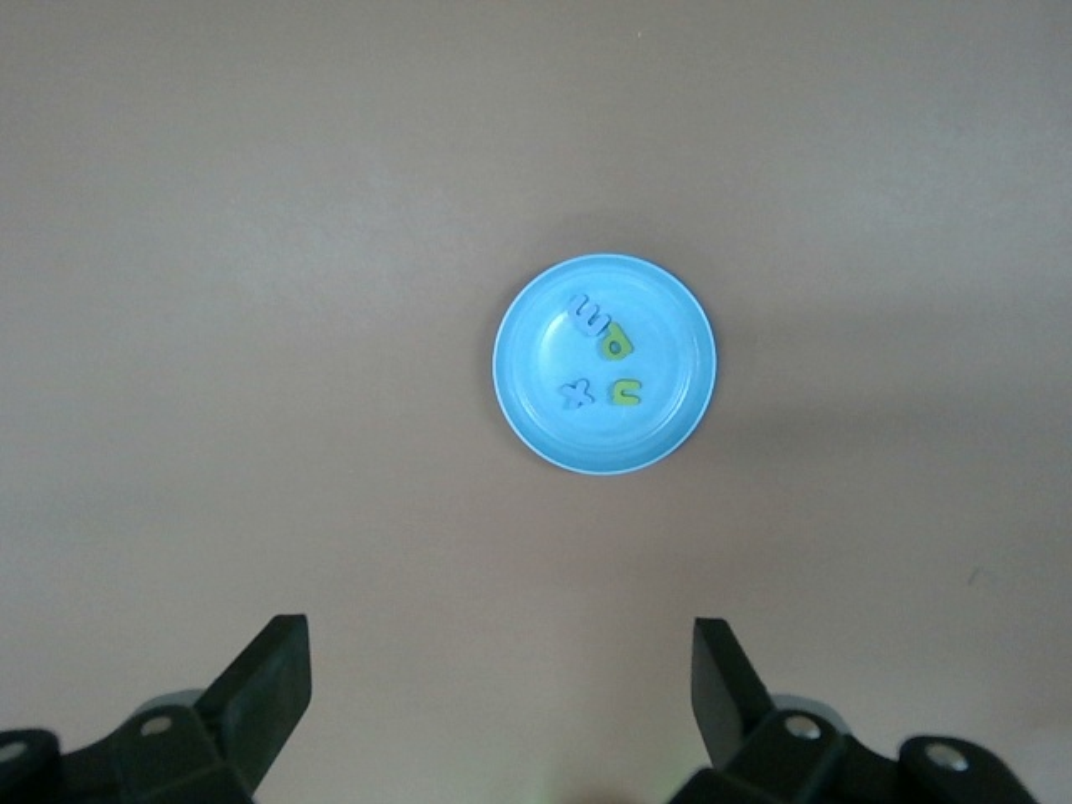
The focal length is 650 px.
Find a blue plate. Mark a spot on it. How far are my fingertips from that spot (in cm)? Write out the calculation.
Where the fingertips would meet: pixel (500, 654), depth ≈ 16.4 cm
Blue plate: pixel (605, 360), depth ≈ 60.3 cm
Forward = object depth − fingertip depth = 60.3 − 16.4 = 43.9 cm
Right of the fingertips ≈ 7.0 cm
Down from the fingertips ≈ -10.7 cm
Straight-line distance = √(forward² + right² + down²) = √(43.9² + 7.0² + (-10.7)²) = 45.7 cm
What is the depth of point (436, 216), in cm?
58.7
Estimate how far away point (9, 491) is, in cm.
64.9
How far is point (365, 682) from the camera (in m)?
0.679
